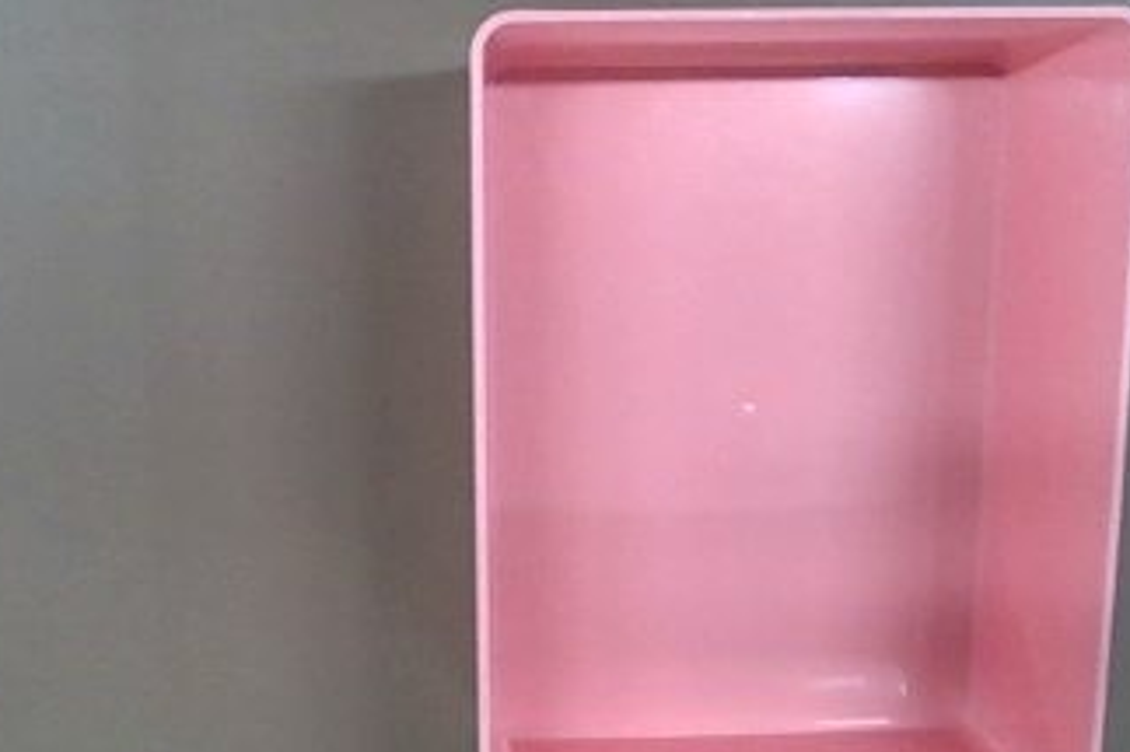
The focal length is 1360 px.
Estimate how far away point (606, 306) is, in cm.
58.5
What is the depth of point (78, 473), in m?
0.594
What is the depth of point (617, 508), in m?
0.602
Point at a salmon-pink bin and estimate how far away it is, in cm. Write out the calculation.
Location: (806, 257)
Endpoints: (478, 441), (1125, 436)
Size in pixels = √((1125 − 478)² + (441 − 436)²) = 647 px
True size ≈ 25.7 cm
Depth = focal length × true size / size in pixels = 1360 × 25.7 / 647 = 54.0 cm
